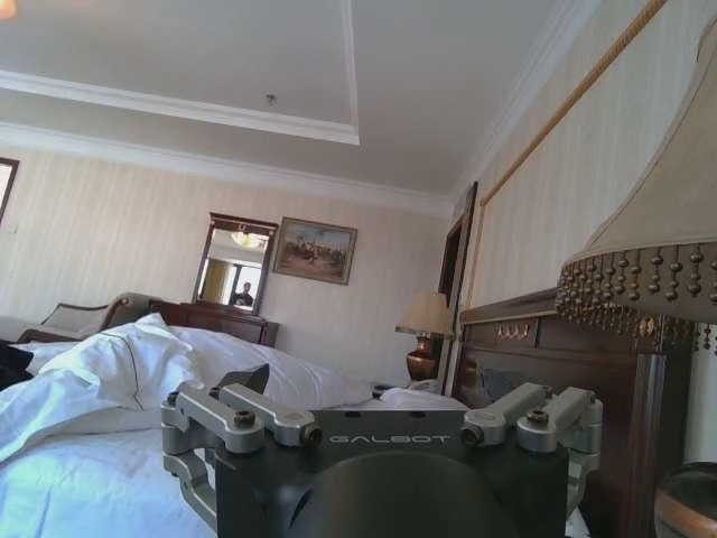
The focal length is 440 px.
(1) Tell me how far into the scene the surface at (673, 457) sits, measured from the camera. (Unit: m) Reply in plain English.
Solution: Approximately 0.79 m.
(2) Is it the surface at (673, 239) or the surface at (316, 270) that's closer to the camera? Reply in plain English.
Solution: Looks like the surface at (673, 239).
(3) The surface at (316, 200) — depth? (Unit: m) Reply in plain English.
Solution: The surface at (316, 200) sits about 4.65 m away.
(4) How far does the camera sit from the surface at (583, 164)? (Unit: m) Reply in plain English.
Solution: Roughly 1.47 m from the viewpoint.
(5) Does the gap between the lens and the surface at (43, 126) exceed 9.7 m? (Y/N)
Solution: N
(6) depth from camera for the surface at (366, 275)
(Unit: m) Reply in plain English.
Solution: It's 4.52 m away.
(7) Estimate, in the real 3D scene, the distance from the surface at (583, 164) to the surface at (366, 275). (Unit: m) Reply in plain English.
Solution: The distance is about 3.14 m.
